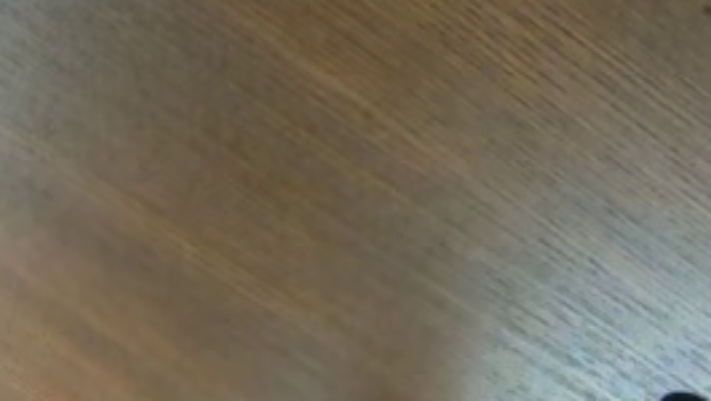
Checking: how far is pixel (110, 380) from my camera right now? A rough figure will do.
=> approx. 30 cm
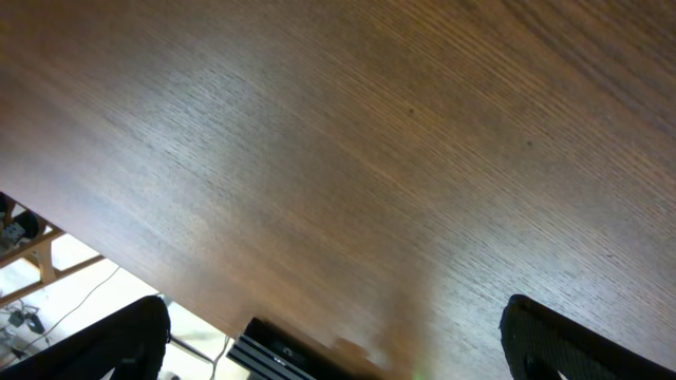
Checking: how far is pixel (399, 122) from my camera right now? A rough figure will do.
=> approx. 20 cm
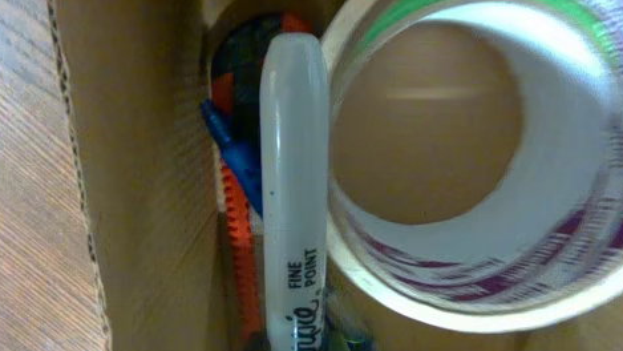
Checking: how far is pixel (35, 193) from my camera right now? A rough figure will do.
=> approx. 17 cm
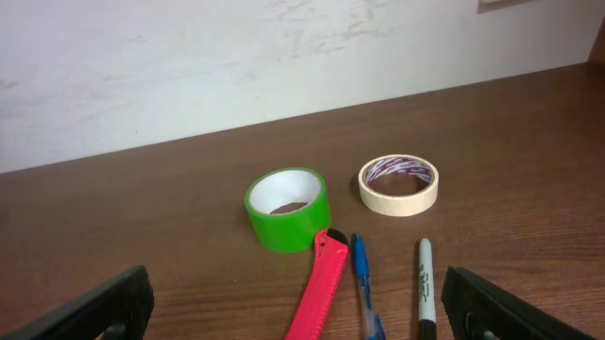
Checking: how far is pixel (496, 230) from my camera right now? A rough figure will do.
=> approx. 30 cm
